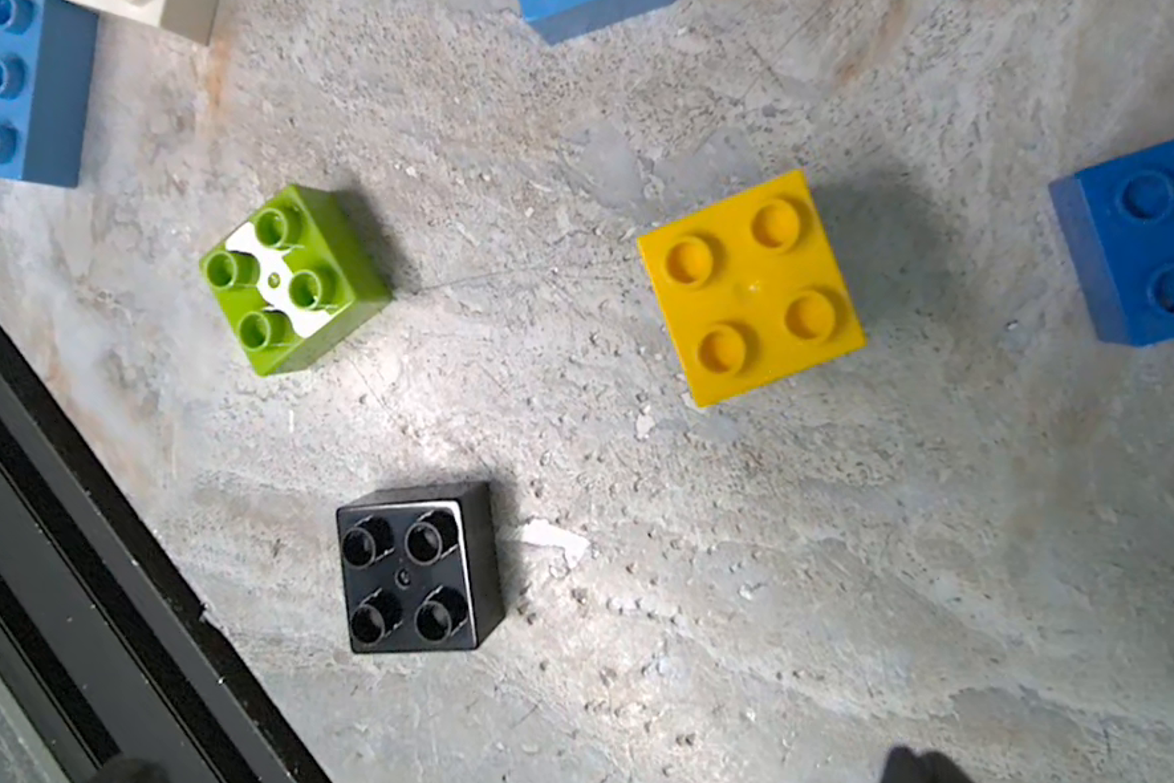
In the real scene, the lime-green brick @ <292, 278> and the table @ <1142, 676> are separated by 19.0 centimetres, point to point.
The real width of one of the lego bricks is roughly 3.1 centimetres.
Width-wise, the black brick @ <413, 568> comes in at 3.5 centimetres.
